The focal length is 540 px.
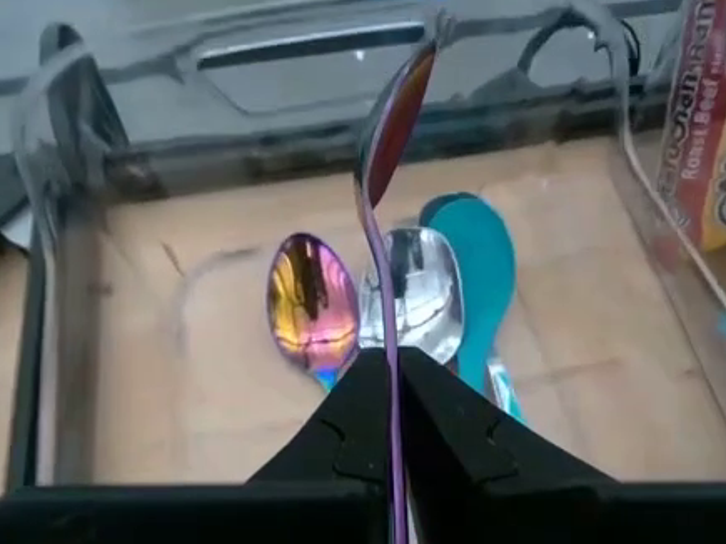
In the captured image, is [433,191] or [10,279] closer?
[10,279]

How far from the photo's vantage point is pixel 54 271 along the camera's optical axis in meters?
0.206

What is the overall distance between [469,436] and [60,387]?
0.173m

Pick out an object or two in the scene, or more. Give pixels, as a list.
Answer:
- purple-handled spoon (394, 129)

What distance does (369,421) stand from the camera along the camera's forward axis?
7.3 centimetres

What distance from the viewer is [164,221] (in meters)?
0.233

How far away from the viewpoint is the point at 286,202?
237 mm

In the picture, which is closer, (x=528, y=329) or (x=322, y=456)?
(x=322, y=456)

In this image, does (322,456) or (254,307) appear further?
(254,307)

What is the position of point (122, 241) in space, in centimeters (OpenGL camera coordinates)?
(-10.4, 1.3, -22.7)

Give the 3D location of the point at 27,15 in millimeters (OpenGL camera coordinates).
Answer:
(-1011, 771, -1558)

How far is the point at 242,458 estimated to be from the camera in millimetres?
190

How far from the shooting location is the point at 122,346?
207 millimetres

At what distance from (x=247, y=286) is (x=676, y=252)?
186mm

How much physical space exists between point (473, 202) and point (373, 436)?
170mm

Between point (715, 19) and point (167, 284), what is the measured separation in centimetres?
22.8

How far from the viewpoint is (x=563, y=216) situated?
25.2cm

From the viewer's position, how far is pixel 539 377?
214mm
